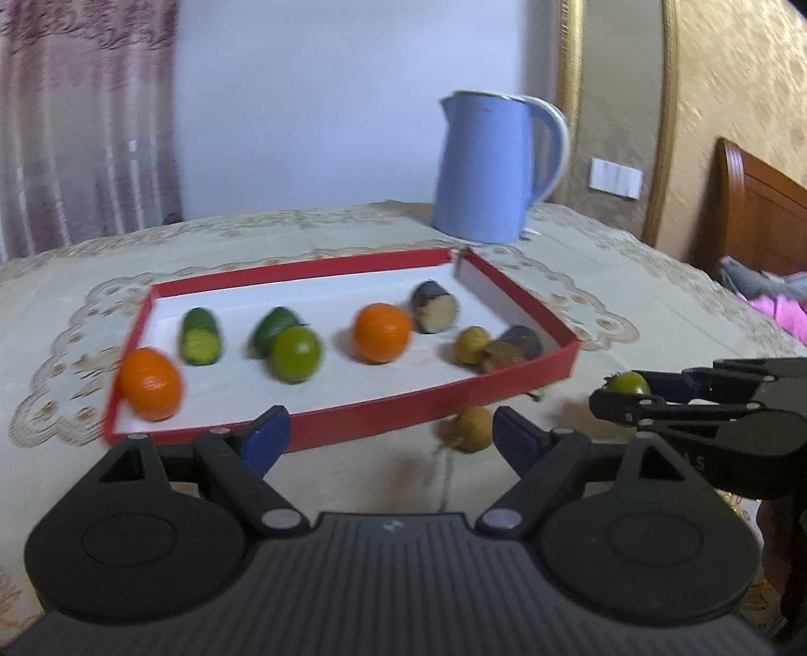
At the same distance, could all of the blue kettle be captured in a frame sized to just contain the green fruit at <295, 349>?
a: no b: yes
a
Sweeping a vertical line from the image's left edge toward its right, would it reach the green fruit at <295, 349> before the blue kettle?
a: yes b: no
a
Suppose you skip the green tomato at <626, 383> except when it is nearer the camera than the blue kettle. Do you skip the green tomato at <626, 383>?
a: yes b: no
b
If both were moved onto an empty tray, which would take up more of its surface, the blue kettle or the green fruit at <295, 349>?
a: the blue kettle b: the green fruit
a
Once the picture is rotated 180 degrees, which would have the larger top-origin y pixel value, the green fruit at <295, 349> or the blue kettle?
a: the green fruit b: the blue kettle
b
Using a camera frame where z increases straight out from the lens, is the z value of the green fruit at <295, 349> smaller than that of the blue kettle?
a: yes b: no
a
